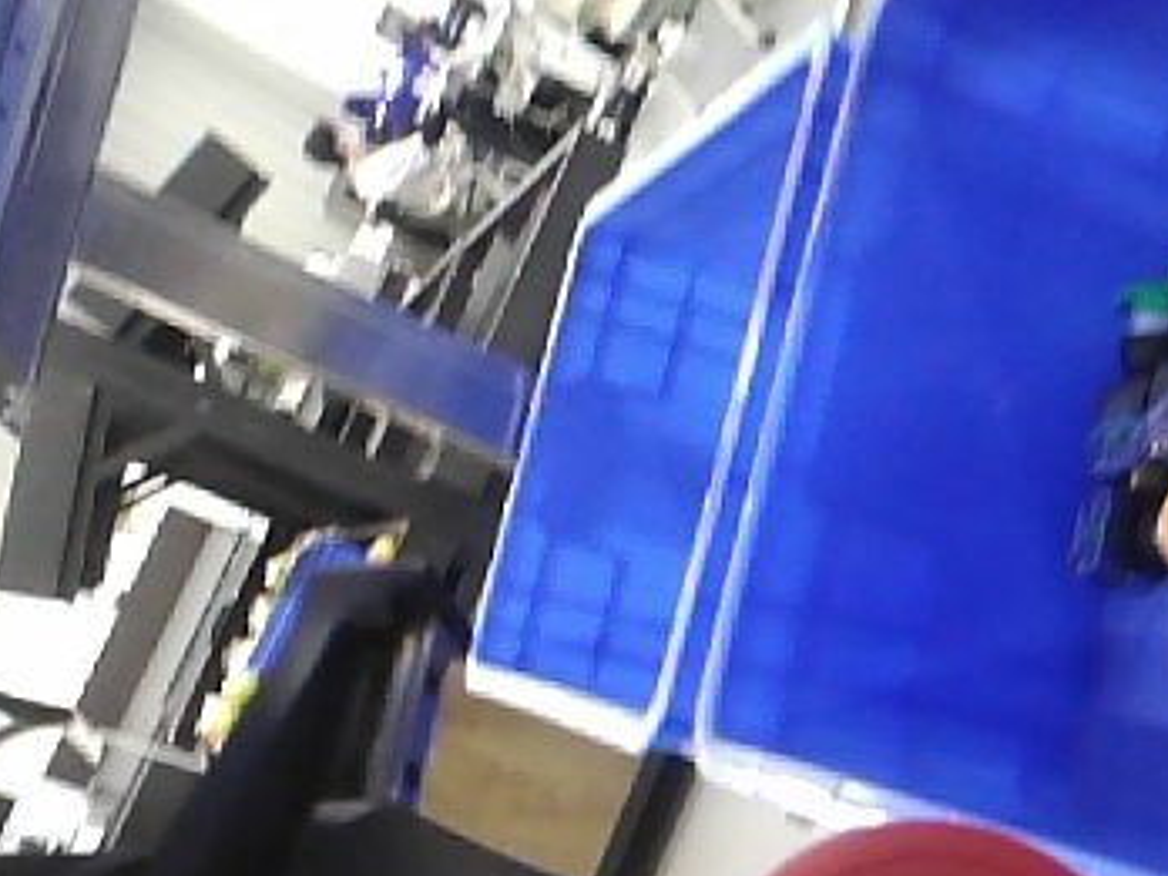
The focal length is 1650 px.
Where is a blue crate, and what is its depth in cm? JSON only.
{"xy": [652, 391], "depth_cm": 108.3}
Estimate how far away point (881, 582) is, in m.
0.640
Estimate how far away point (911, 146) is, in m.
0.644
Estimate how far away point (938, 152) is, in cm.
64.7
